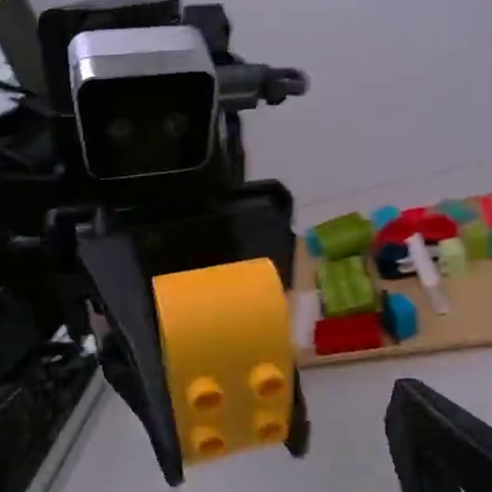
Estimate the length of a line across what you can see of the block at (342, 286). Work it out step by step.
Real size ≈ 5.7 cm
Opposite edges: (320, 290), (370, 282)
Apparent size = √((370 - 320)² + (290 - 282)²) = 51 px
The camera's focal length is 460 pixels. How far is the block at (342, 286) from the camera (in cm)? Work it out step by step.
Distance = focal length × real size / apparent size = 460 × 5.7 / 51 = 51.4 cm
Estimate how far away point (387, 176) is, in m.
0.753
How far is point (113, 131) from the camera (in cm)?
14.3
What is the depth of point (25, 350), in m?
0.444
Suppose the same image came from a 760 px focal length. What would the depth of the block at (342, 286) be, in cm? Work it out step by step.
Distance = focal length × real size / apparent size = 760 × 5.7 / 51 = 84.9 cm
